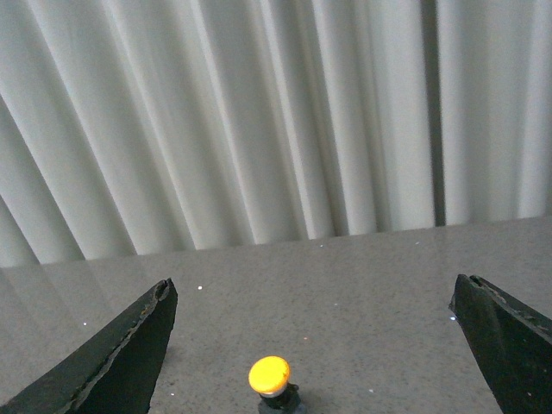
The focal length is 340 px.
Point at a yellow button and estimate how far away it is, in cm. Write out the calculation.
Location: (269, 374)
Edges: (249, 375), (290, 375)
Size in pixels = 290 - 249 = 41 px
Real size ≈ 3.8 cm
Distance = focal length * real size / size in pixels = 340 * 3.8 / 41 = 31.5 cm
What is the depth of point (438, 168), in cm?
60.8
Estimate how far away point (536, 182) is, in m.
0.571
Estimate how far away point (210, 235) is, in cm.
74.8
